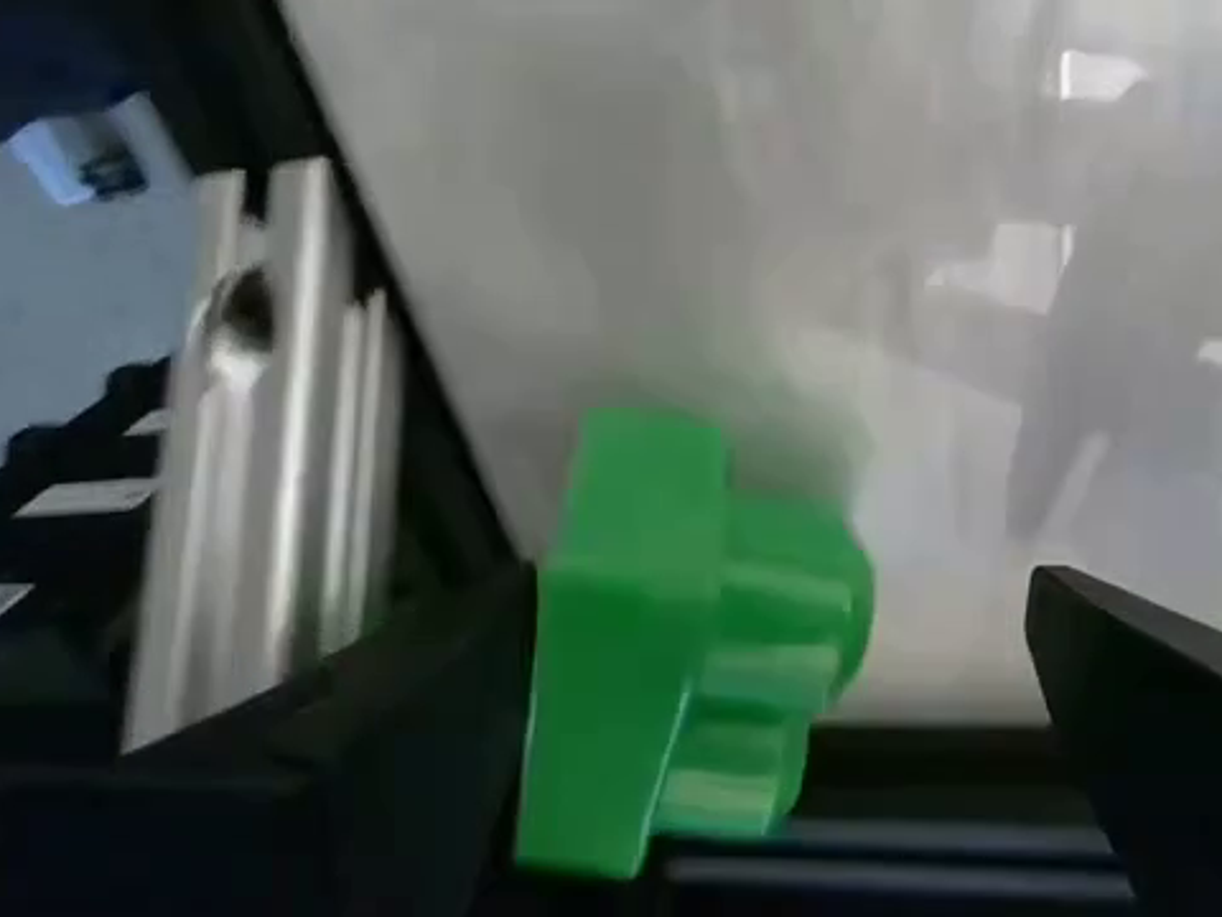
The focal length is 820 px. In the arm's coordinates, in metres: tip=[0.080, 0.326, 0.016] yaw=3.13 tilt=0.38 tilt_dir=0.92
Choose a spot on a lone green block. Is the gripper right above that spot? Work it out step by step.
Lone green block: at (668, 635)
Spot straight below the gripper: (799, 601)
Gap right in the picture ≈ -0.010 m
Gap up in the picture ≈ 0.020 m (measured in the arm's xy plane; from this camera angle, the point appears below the landing spot)
Picture right, in the arm's axes = (cos(yaw), sin(yaw)) = (cos(3.13), sin(3.13)) = (-1.000, 0.012)
Picture up, in the arm's axes = (-sin(yaw), cos(yaw)) = (-0.012, -1.000)
Move = gap right × picture right + gap up × picture up = -0.010 × (-1.000, 0.012) + 0.020 × (-0.012, -1.000) = (0.010, -0.020) m
Goal = tip + move = (0.080, 0.326) + (0.010, -0.020) = (0.090, 0.306) m
Distance to move = √(0.010² + (-0.020)²) = 0.022 m
Lined up (within 0.02 m)? 0.022 ≥ 0.02, so no
